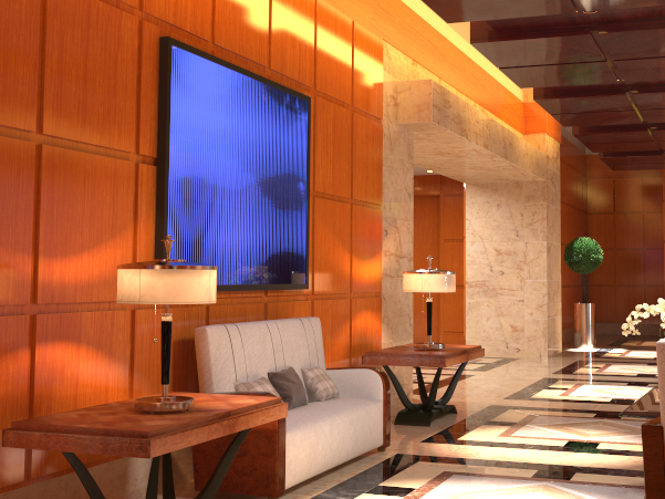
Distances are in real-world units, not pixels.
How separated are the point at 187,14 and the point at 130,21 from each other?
0.62 metres

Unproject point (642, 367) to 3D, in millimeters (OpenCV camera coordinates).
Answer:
(4260, 1628, 13393)

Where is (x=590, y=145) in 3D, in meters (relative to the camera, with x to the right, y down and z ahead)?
(4.00, -1.61, 14.99)

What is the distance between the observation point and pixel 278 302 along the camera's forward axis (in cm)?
703

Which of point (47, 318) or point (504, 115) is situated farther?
point (504, 115)

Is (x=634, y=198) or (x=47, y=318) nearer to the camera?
(x=47, y=318)

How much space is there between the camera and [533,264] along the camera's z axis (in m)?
15.2

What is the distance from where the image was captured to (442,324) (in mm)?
17110

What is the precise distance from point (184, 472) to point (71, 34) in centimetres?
266

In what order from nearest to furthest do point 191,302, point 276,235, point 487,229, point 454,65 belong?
point 191,302, point 276,235, point 454,65, point 487,229

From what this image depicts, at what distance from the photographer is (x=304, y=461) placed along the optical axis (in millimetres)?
5634

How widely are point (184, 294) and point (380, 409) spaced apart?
2735 millimetres

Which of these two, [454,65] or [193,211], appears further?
[454,65]

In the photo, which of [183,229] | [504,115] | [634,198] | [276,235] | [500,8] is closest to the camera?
[183,229]

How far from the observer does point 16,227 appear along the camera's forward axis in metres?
4.52

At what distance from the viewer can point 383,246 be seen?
921 cm

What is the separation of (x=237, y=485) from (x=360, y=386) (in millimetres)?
1716

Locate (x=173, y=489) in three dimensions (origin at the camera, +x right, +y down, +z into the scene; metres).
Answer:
(-0.78, 1.18, 4.93)

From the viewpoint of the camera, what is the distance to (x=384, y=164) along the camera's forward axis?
9257 mm

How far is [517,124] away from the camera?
14815 millimetres

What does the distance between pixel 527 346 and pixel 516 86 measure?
403cm

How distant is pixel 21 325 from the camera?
4559mm

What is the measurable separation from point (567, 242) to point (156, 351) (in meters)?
14.5
